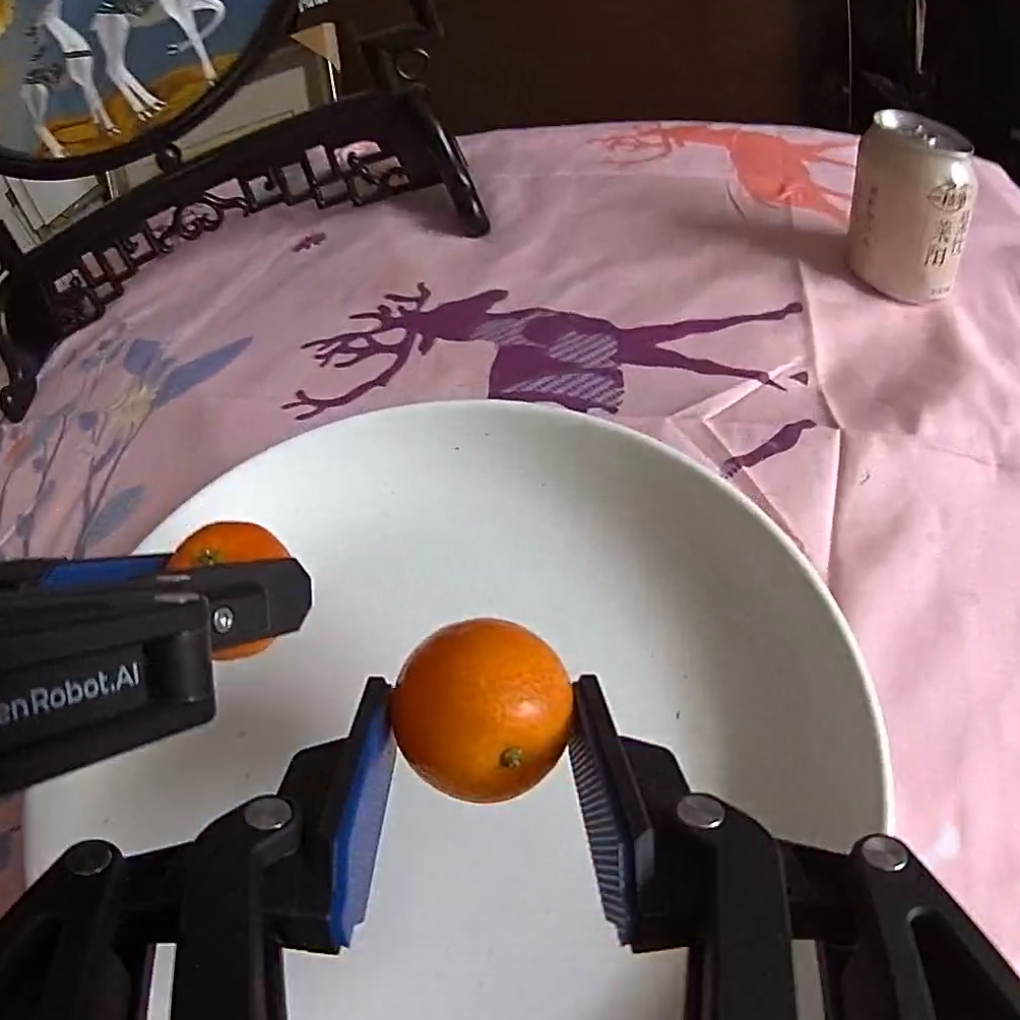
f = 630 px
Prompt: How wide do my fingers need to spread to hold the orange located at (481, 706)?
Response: Approx. 0.031 m

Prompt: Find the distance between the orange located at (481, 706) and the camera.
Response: Approx. 0.099 m

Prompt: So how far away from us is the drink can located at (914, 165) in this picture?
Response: Approx. 0.196 m

